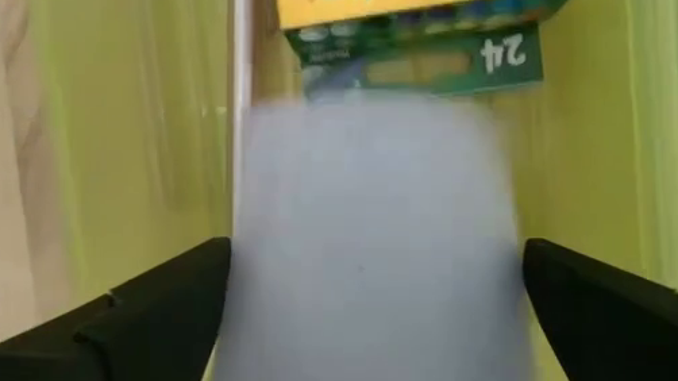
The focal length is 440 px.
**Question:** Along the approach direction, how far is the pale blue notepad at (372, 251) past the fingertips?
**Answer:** Still 1.2 cm.

